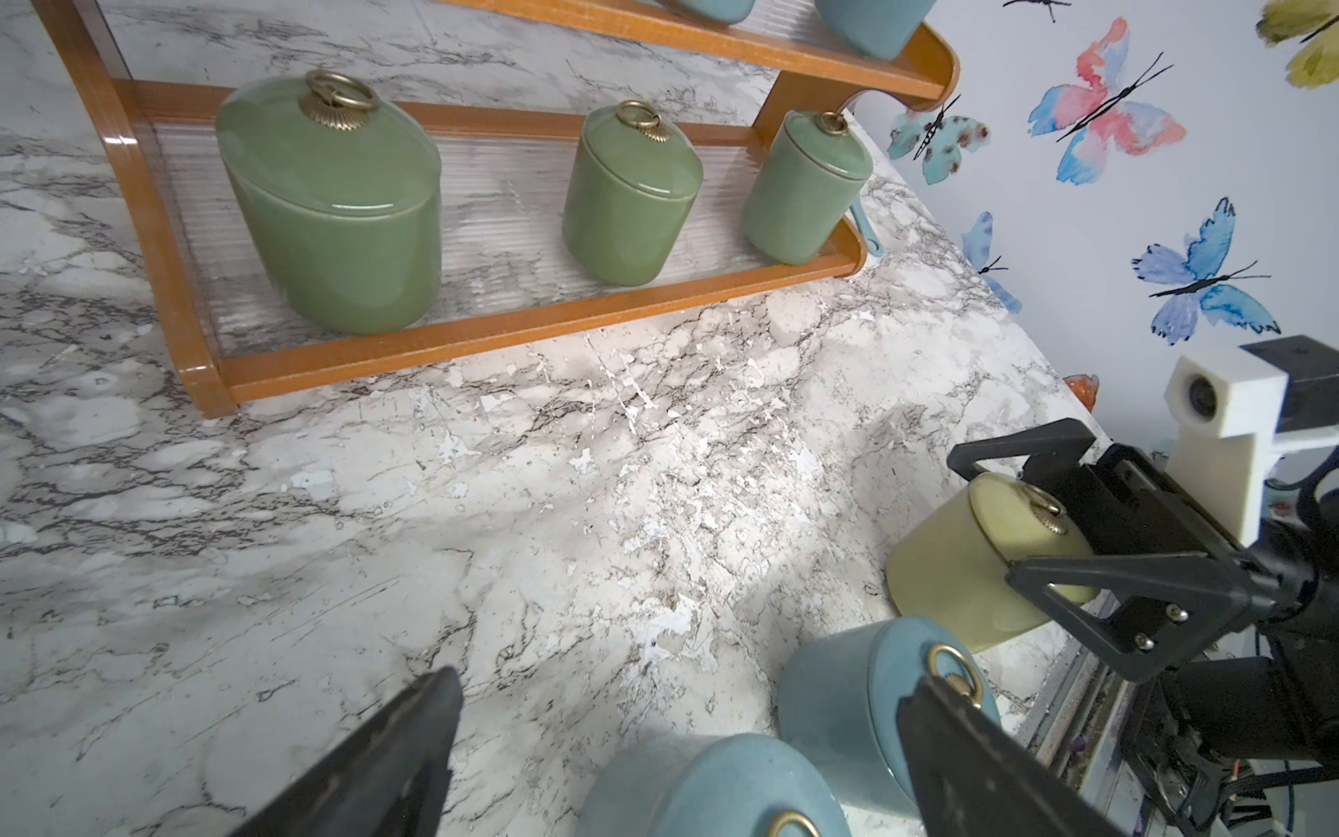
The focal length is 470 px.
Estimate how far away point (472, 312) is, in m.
0.28
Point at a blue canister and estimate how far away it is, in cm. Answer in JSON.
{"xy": [699, 786], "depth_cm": 14.2}
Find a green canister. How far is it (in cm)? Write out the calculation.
Pixel: (816, 172)
Edge pixels: (763, 164), (848, 206)
Span in pixels = sqrt((848 - 763)^2 + (206 - 164)^2) = 95 px
Real span: about 7.3 cm
Distance = focal length * real span / span in pixels = 470 * 7.3 / 95 = 36.1 cm
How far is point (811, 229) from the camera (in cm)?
38.3
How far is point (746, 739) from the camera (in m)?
0.16
